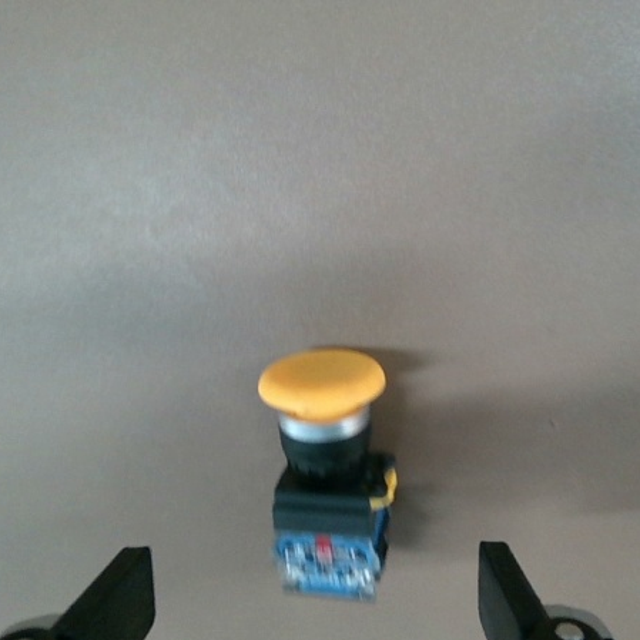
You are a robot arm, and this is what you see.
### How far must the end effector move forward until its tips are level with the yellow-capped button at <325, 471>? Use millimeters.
9

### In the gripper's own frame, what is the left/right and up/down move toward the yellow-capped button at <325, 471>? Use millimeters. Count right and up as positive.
(2, 24)

